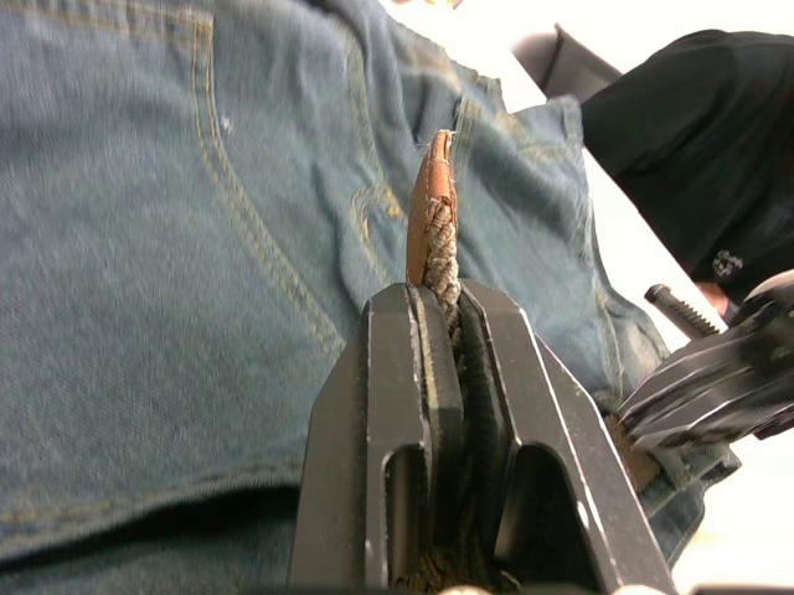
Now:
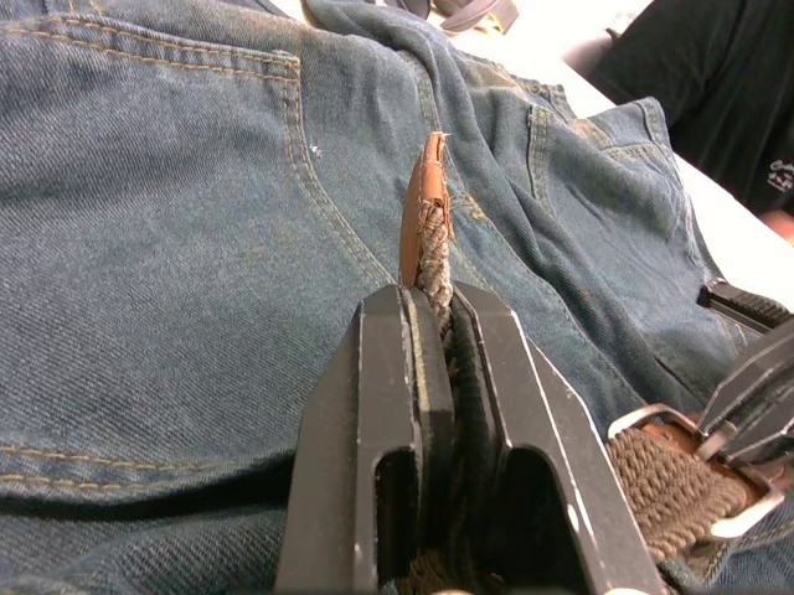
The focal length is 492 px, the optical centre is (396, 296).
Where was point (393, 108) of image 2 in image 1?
[318, 83]
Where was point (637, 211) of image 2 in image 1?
[544, 212]
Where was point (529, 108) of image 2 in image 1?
[458, 98]
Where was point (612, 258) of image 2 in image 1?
[516, 259]
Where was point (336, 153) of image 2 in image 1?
[251, 130]
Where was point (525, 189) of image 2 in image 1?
hidden
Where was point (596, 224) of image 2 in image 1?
[506, 224]
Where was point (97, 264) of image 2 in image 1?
out of view
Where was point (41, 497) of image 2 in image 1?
out of view
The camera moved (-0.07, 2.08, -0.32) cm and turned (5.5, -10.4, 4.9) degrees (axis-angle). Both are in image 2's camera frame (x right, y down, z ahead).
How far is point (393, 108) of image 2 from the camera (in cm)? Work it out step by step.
Same point in image 1: (318, 83)
Lens distortion: small
Corrected for the turn = (318, 83) rotated by (-5.5, 10.4, -4.9) degrees = (394, 143)
Shift in y = 143 − 108 = 35 px
Pixels from centre = 143 − 296 = -153 px
Depth = (focal length × move down − pixels from centre × move ahead) ÷ shift = (492 × 2.08 − (-153) × (-0.32)) ÷ 35 = (1023.36 − 48.96) ÷ 35 = 974.4 ÷ 35 = 27.8 cm
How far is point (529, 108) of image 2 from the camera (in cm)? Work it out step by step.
Same point in image 1: (458, 98)
Lens distortion: small
Corrected for the turn = (458, 98) rotated by (-5.5, 10.4, -4.9) degrees = (533, 137)
Shift in y = 137 − 108 = 29 px
Pixels from centre = 137 − 296 = -159 px
Depth = (focal length × move down − pixels from centre × move ahead) ÷ shift = (492 × 2.08 − (-159) × (-0.32)) ÷ 29 = (1023.36 − 50.88) ÷ 29 = 972.48 ÷ 29 = 33.5 cm
